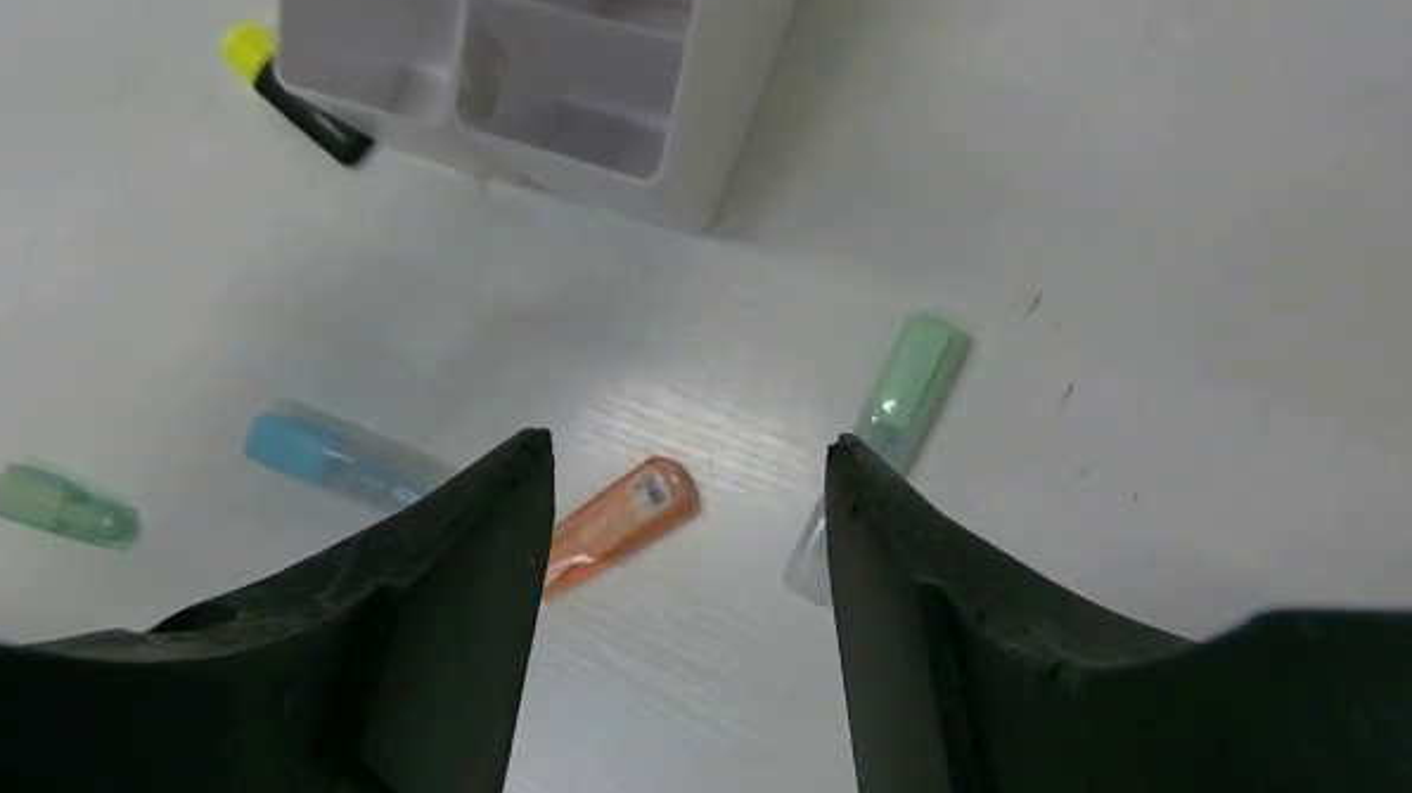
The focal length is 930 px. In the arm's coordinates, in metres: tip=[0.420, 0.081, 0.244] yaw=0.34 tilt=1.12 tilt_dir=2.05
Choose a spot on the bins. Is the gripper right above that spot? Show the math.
Bins: at (726, 10)
Spot straight below the gripper: (870, 511)
Gap right in the picture ~ -0.035 m
Gap up in the picture ~ 0.174 m
Picture right, in the arm's axes = (cos(yaw), sin(yaw)) = (cos(0.34), sin(0.34)) = (0.943, 0.333)
Picture up, in the arm's axes = (-sin(yaw), cos(yaw)) = (-0.333, 0.943)
Move = gap right * picture right + gap up * picture up = -0.035 * (0.943, 0.333) + 0.174 * (-0.333, 0.943) = (-0.091, 0.152) m
New position = tip + move = (0.420, 0.081) + (-0.091, 0.152) = (0.329, 0.233) m
Distance to move = sqrt((-0.091)**2 + 0.152**2) = 0.177 m
Lined up (within 0.02 m)? 0.177 >= 0.02, so no
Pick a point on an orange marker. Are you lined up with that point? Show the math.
Orange marker: at (619, 519)
Spot straight below the gripper: (870, 511)
Gap right in the picture ~ -0.099 m
Gap up in the picture ~ -0.003 m
Picture right, in the arm's axes = (cos(yaw), sin(yaw)) = (cos(0.34), sin(0.34)) = (0.943, 0.333)
Picture up, in the arm's axes = (-sin(yaw), cos(yaw)) = (-0.333, 0.943)
Move = gap right * picture right + gap up * picture up = -0.099 * (0.943, 0.333) + (-0.003) * (-0.333, 0.943) = (-0.092, -0.036) m
New position = tip + move = (0.420, 0.081) + (-0.092, -0.036) = (0.328, 0.045) m
Distance to move = sqrt((-0.092)**2 + (-0.036)**2) = 0.099 m
Lined up (within 0.02 m)? 0.099 >= 0.02, so no
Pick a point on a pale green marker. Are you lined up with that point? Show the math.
Pale green marker: at (896, 413)
Spot straight below the gripper: (870, 511)
Gap right in the picture ~ 0.013 m
Gap up in the picture ~ 0.037 m
Picture right, in the arm's axes = (cos(yaw), sin(yaw)) = (cos(0.34), sin(0.34)) = (0.943, 0.333)
Picture up, in the arm's axes = (-sin(yaw), cos(yaw)) = (-0.333, 0.943)
Move = gap right * picture right + gap up * picture up = 0.013 * (0.943, 0.333) + 0.037 * (-0.333, 0.943) = (0.000, 0.039) m
New position = tip + move = (0.420, 0.081) + (0.000, 0.039) = (0.420, 0.120) m
Distance to move = sqrt(0.000**2 + 0.039**2) = 0.039 m
Lined up (within 0.02 m)? 0.039 >= 0.02, so no
